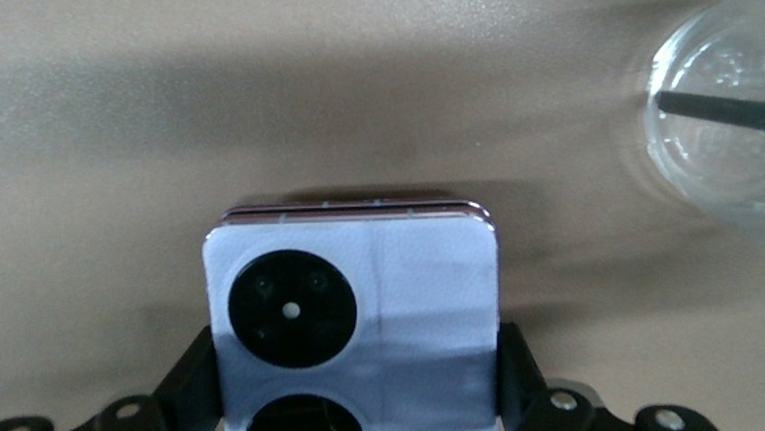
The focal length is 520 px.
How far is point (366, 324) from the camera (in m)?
0.13
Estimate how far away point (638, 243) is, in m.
0.16
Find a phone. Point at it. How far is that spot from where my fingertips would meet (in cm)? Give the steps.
Where the fingertips would meet: at (363, 337), depth: about 16.4 cm
Phone: at (357, 314), depth: about 12.6 cm
Ahead = object depth - fingertip depth = 12.6 - 16.4 = -3.8 cm
Right of the fingertips: about 0.1 cm
Down from the fingertips: about -1.9 cm
Straight-line distance = sqrt(ahead^2 + right^2 + down^2) = sqrt((-3.8)^2 + 0.1^2 + (-1.9)^2) = 4.2 cm
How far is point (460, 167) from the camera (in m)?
0.15
